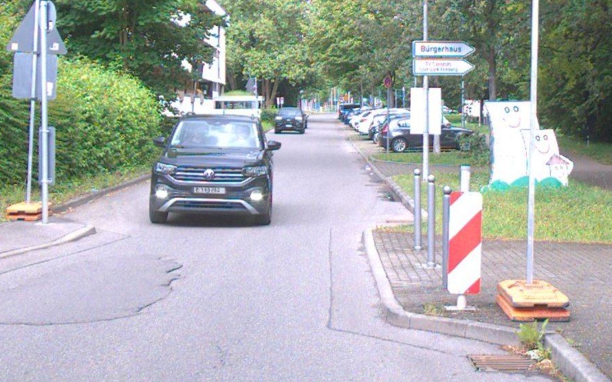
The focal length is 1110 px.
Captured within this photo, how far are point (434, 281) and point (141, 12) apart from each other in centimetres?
2197

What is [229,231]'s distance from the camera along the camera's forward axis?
15456mm

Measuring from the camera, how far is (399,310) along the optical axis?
8616mm

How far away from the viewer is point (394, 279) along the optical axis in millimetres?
10621

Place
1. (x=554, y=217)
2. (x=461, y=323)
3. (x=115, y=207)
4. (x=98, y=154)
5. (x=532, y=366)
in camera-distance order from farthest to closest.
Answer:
(x=98, y=154) > (x=115, y=207) > (x=554, y=217) > (x=461, y=323) > (x=532, y=366)

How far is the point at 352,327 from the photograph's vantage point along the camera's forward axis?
328 inches

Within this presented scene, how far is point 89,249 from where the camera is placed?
1321 centimetres

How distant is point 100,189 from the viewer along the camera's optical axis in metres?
21.1

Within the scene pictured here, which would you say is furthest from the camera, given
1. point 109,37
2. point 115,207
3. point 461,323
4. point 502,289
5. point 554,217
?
point 109,37

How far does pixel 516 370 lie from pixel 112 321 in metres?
3.18

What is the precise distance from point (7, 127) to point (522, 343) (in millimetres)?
11682

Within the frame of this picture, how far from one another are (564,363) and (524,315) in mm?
840

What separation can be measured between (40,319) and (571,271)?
213 inches

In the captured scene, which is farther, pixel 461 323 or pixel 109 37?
pixel 109 37

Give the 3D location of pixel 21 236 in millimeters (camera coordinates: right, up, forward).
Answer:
(-3535, -525, 14075)

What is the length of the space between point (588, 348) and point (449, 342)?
1.23 metres

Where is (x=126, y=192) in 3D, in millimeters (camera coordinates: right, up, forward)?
(-3555, -24, 22333)

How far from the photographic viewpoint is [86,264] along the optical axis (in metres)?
12.0

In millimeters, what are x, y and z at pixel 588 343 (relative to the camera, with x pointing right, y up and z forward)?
(1793, -926, 7044)

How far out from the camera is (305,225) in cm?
1648

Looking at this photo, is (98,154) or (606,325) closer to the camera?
(606,325)

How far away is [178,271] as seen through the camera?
11.6 m

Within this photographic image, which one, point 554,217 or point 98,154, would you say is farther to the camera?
point 98,154
